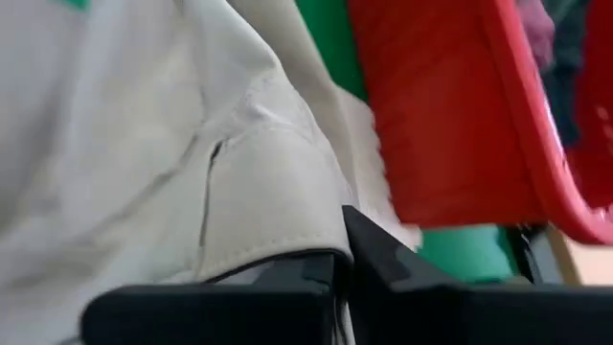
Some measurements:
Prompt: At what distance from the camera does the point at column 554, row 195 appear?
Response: About 20.1 cm.

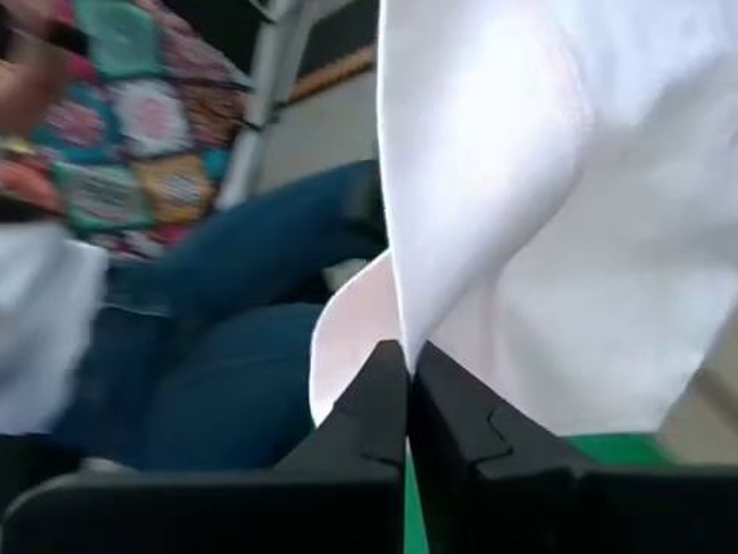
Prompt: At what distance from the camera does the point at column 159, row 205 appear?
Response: About 249.5 cm.

